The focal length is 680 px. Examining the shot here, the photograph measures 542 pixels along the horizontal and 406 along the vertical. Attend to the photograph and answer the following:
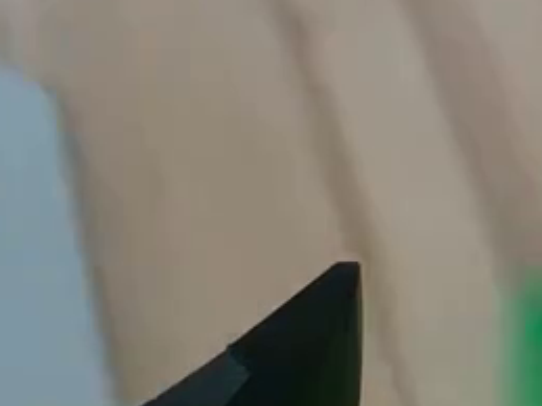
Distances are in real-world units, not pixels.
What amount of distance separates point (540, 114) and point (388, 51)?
2.34 inches

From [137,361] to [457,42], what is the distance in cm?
17.4

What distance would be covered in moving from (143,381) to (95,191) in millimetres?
82

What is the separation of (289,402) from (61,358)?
0.732 ft

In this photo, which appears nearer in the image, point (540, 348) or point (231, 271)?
point (540, 348)

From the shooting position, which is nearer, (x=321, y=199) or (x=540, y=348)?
(x=540, y=348)

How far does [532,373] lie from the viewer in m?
0.197

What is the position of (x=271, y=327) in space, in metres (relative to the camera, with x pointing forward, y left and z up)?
(0.083, 0.000, -0.015)

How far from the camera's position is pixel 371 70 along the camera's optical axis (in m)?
0.237

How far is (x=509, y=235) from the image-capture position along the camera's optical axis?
204mm

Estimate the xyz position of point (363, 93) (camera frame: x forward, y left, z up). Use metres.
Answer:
(0.238, -0.033, 0.039)

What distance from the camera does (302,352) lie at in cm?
7.5

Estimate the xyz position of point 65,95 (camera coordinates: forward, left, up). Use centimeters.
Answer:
(32.1, 8.9, 4.8)

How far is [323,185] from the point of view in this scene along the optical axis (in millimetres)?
243

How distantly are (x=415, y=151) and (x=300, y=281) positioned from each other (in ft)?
0.204

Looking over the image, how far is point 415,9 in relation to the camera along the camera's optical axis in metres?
0.230

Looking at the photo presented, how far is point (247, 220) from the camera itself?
260mm

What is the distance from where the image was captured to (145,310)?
283 millimetres

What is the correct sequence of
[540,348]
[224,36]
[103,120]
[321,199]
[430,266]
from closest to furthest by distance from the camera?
1. [540,348]
2. [430,266]
3. [321,199]
4. [224,36]
5. [103,120]

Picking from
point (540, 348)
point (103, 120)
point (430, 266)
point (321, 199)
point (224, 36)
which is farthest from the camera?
point (103, 120)

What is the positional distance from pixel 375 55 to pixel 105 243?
0.138 m

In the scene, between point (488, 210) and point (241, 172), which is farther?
point (241, 172)

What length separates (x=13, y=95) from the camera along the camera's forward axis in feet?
0.986
